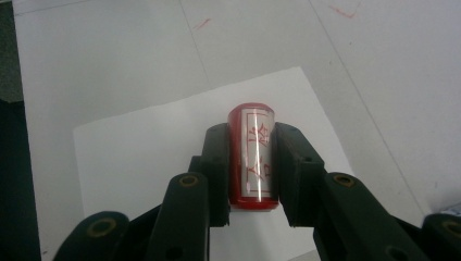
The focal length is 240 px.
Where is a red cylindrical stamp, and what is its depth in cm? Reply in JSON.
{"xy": [253, 195], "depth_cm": 8.4}
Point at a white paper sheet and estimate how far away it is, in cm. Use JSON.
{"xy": [136, 147], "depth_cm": 13.4}
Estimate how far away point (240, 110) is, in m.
0.10
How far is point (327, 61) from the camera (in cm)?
16.0
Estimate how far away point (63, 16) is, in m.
0.15
